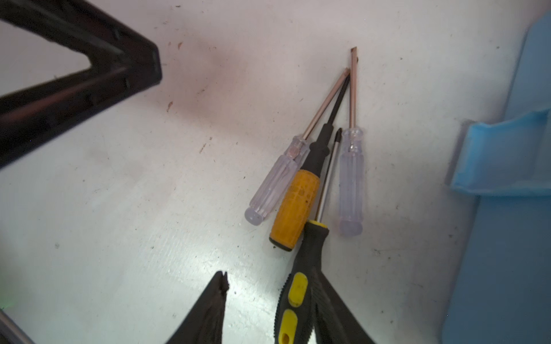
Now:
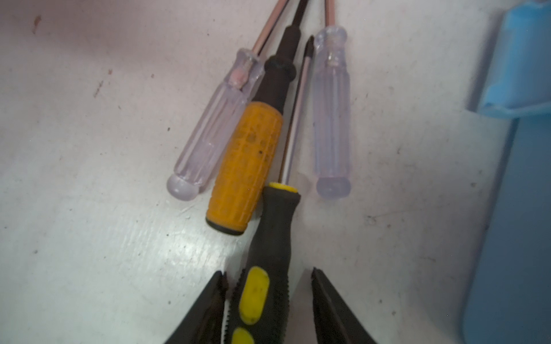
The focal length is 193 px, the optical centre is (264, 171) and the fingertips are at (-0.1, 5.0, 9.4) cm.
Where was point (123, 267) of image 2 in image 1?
[207, 264]
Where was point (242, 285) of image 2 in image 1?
[290, 283]
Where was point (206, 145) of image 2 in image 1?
[270, 192]
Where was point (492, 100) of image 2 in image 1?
[459, 182]
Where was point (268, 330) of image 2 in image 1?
[307, 313]
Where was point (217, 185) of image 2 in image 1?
[279, 219]
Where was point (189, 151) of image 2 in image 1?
[260, 194]
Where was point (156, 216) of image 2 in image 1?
[231, 233]
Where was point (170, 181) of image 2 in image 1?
[247, 212]
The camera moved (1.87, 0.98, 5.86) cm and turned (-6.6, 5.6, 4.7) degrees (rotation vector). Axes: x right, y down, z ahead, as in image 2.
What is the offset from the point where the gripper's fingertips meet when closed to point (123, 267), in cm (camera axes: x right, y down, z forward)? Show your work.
Match in image 1: (207, 264)
Lens distortion: small
Without the rotation = (207, 264) rotated by (6.6, -5.6, -4.7) degrees = (196, 245)
Disparity in x = 196 - 123 = 73 px
Pixels from centre = 196 - 264 = -68 px
Depth = (focal length · move right - pixels from centre · move ahead) / disparity = (193 · 1.87 - (-68) · 5.86) / 73 = (360.91 - (-398.48)) / 73 = 759.39 / 73 = 10.4 cm
Right of the camera ≈ -7.6 cm
Down from the camera ≈ 4.9 cm
From the fingertips = (right, down, depth) - fingertips = (-7.6, 4.9, 10.4) - (-0.1, 5.0, 9.4) = (-7.5, -0.1, 1.0) cm
Would the fingertips close on that exact spot? no
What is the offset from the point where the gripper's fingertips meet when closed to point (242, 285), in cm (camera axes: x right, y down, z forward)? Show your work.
Match in image 1: (290, 283)
Lens distortion: small
Without the rotation = (290, 283) rotated by (6.6, -5.6, -4.7) degrees = (278, 253)
Disparity in x = 278 - 242 = 36 px
Pixels from centre = 278 - 264 = 14 px
Depth = (focal length · move right - pixels from centre · move ahead) / disparity = (193 · 1.87 - 14 · 5.86) / 36 = (360.91 - 82.04) / 36 = 278.87 / 36 = 7.7 cm
Right of the camera ≈ -0.9 cm
Down from the camera ≈ 4.3 cm
From the fingertips = (right, down, depth) - fingertips = (-0.9, 4.3, 7.7) - (-0.1, 5.0, 9.4) = (-0.8, -0.7, -1.7) cm
Would the fingertips close on that exact spot? maybe
